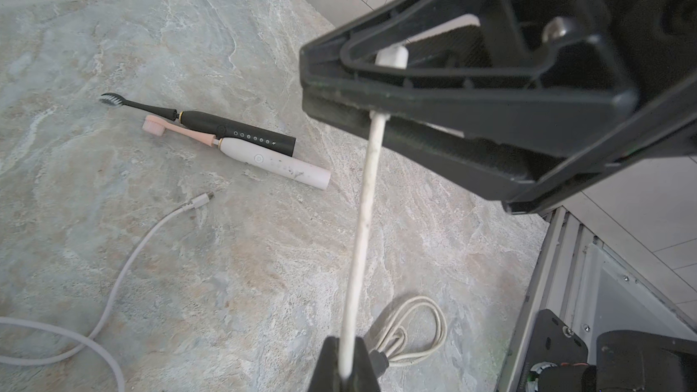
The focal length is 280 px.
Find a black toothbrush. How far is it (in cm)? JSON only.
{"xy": [204, 123], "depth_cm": 32.3}
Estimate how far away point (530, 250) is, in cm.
42.4
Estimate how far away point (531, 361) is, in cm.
32.5
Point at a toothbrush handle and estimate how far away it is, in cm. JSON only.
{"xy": [257, 156], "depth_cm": 32.4}
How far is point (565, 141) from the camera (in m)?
0.07
